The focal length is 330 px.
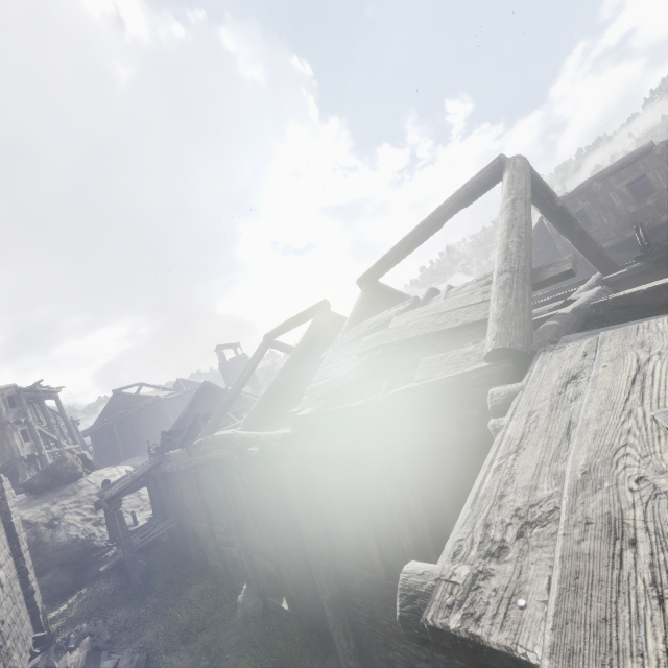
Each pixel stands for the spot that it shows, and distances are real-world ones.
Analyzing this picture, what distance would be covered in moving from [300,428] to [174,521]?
1332cm

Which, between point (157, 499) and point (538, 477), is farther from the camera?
point (157, 499)

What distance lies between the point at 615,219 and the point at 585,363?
1744cm

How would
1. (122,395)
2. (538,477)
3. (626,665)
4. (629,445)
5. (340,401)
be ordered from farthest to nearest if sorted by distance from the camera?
1. (122,395)
2. (340,401)
3. (538,477)
4. (629,445)
5. (626,665)

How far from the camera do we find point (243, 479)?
8961 mm

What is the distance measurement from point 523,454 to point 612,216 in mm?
18474

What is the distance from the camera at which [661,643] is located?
3.23 feet

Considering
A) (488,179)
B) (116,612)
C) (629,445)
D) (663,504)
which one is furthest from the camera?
(116,612)

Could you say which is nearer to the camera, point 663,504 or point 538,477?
point 663,504

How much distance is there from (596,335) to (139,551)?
24.7m

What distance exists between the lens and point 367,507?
5.45 meters

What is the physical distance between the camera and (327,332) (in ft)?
39.2

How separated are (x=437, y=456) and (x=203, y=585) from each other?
1258 cm

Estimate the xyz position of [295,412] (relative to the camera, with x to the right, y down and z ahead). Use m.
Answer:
(-0.78, 1.62, 6.87)

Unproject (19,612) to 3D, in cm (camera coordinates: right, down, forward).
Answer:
(-1031, 911, 1094)

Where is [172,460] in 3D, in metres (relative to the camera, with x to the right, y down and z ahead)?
(-6.79, 5.34, 14.07)

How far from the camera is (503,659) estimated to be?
120 cm

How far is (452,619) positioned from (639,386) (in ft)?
5.58

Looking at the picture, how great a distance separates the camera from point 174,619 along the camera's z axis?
32.7 feet

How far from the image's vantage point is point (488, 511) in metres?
1.80

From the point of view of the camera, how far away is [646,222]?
14.1 meters

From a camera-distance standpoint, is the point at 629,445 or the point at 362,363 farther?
the point at 362,363

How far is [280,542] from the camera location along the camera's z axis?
809 centimetres
